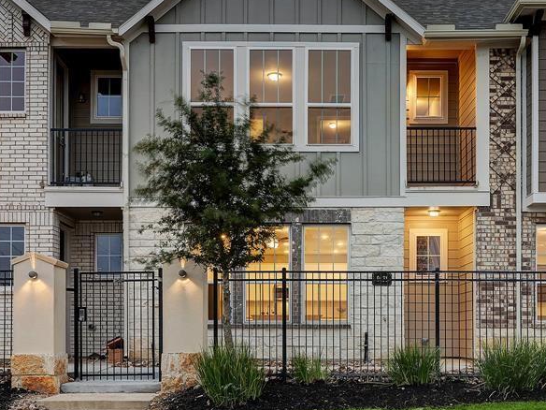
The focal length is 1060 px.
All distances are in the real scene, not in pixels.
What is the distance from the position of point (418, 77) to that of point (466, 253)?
3708 millimetres

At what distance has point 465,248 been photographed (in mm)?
19915

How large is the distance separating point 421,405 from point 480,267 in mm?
5823

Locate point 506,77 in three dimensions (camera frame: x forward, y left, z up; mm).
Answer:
(19020, -4229, 2312)

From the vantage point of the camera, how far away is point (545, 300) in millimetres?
18661

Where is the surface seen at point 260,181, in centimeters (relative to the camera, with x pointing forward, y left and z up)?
(1492, 18, 34)

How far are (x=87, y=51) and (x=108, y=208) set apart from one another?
3.06 metres

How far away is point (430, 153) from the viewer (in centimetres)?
1977

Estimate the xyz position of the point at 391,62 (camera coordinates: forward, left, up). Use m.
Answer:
(18.56, -2.09, 2.51)

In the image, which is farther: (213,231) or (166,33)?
(166,33)

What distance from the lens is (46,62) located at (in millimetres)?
19064

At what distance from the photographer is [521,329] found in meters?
18.4

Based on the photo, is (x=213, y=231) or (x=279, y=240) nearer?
(x=213, y=231)

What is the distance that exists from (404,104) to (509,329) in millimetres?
4350

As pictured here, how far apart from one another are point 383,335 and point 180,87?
5.58 m

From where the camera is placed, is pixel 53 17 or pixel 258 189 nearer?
pixel 258 189

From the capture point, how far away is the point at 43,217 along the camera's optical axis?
1892 centimetres

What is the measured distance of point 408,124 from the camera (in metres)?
20.6

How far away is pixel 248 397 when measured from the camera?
13719mm

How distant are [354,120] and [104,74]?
17.5ft

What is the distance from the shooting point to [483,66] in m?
18.9
